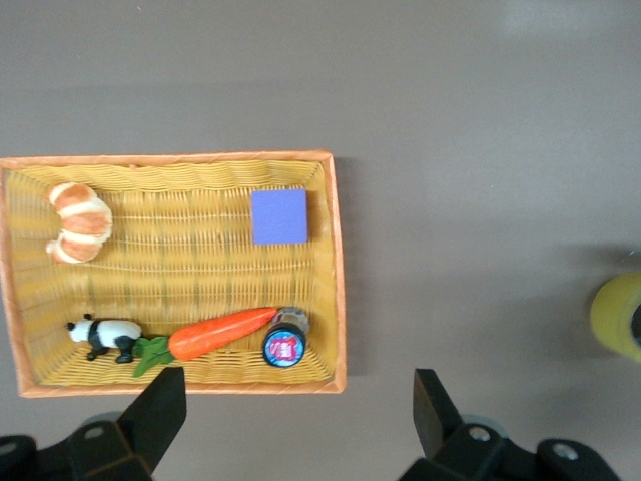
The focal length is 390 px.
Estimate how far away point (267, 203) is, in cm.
43.6
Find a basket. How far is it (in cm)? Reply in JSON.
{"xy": [181, 263], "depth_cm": 50.5}
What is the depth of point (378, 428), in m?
0.531
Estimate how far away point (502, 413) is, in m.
0.529
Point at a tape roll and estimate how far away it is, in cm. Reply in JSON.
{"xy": [615, 318], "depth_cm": 46.8}
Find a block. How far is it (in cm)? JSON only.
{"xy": [278, 210], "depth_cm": 43.6}
